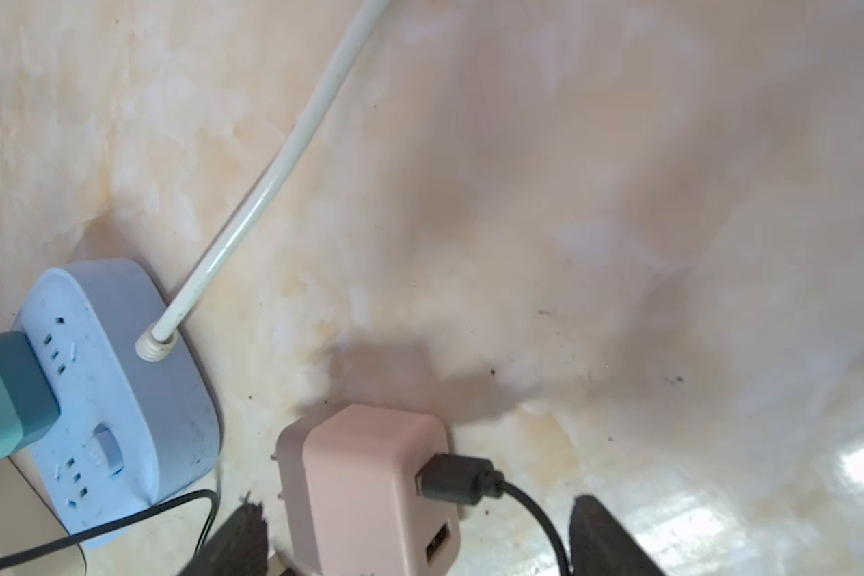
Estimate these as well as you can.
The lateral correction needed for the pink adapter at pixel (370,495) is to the left.
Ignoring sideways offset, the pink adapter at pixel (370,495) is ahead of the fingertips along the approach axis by 0.8in.
